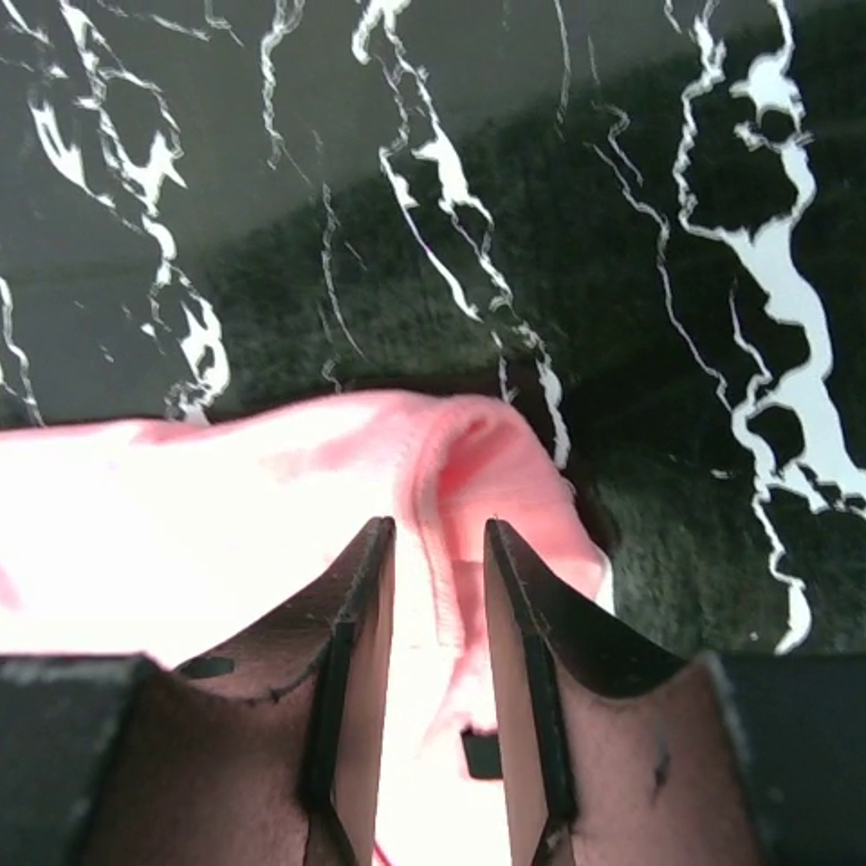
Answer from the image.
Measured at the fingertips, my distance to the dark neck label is 8.3 cm.
